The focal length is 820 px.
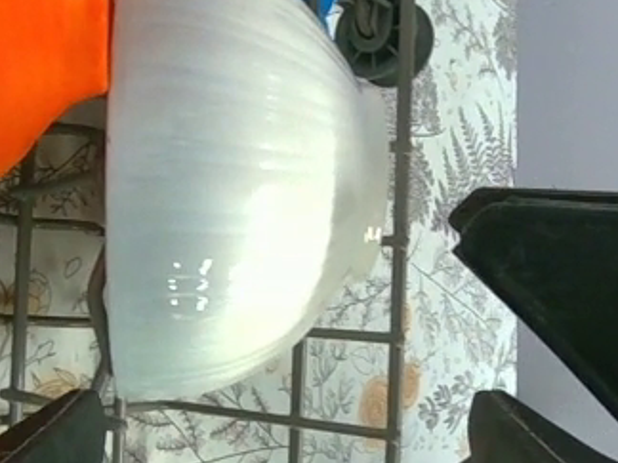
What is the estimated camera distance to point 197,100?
167mm

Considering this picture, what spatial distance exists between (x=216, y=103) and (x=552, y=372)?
59.2 cm

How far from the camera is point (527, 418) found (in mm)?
122

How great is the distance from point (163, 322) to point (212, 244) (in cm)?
2.1

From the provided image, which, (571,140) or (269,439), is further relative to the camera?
(571,140)

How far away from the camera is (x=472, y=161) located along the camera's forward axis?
21.73 inches

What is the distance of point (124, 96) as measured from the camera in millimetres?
164

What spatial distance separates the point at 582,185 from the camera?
668 millimetres

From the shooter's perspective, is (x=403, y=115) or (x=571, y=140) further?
(x=571, y=140)

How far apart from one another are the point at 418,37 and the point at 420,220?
22.9 cm

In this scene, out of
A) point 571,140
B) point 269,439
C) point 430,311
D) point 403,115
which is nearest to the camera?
point 403,115

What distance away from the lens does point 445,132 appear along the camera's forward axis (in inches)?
20.28

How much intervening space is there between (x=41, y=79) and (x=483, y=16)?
472 mm

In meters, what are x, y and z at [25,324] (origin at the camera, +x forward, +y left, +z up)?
(0.234, 0.082, -0.027)

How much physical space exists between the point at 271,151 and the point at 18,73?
56 mm

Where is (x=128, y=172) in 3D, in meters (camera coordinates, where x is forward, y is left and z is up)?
(0.163, 0.036, 0.011)

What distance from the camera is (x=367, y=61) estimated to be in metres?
0.27

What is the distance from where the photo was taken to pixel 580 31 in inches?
26.04

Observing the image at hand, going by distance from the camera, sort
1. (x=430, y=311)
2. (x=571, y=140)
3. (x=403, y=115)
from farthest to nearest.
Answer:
(x=571, y=140) > (x=430, y=311) > (x=403, y=115)

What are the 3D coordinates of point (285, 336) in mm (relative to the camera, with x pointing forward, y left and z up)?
(198, 6, -26)

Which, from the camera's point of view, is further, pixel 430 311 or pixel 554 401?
pixel 554 401

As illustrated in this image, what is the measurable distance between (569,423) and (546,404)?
0.080ft

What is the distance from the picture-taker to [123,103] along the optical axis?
16.4 centimetres
